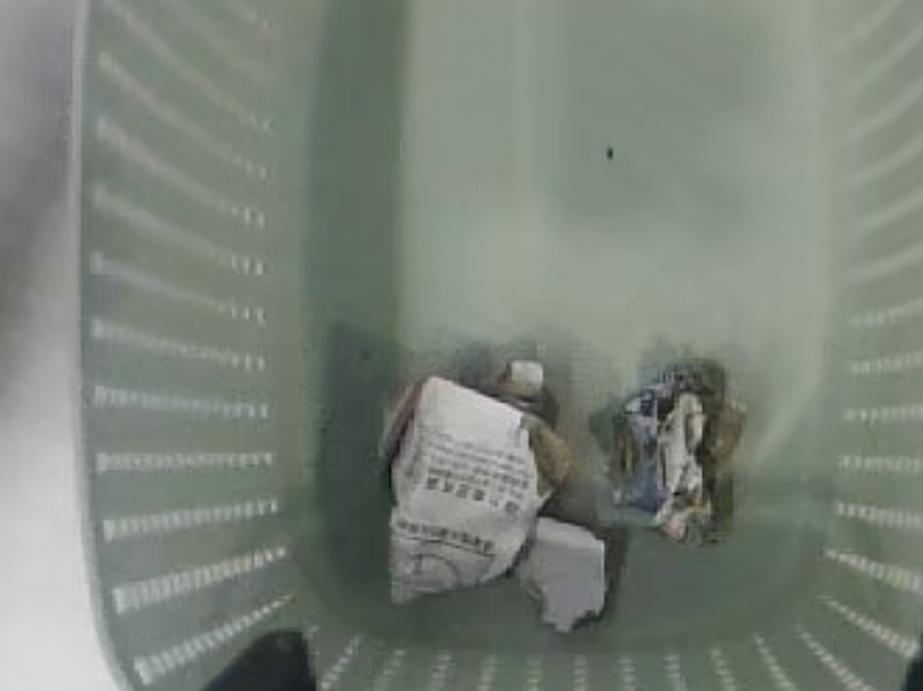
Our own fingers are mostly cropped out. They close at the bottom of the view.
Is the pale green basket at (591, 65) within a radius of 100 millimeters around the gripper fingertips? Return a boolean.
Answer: False
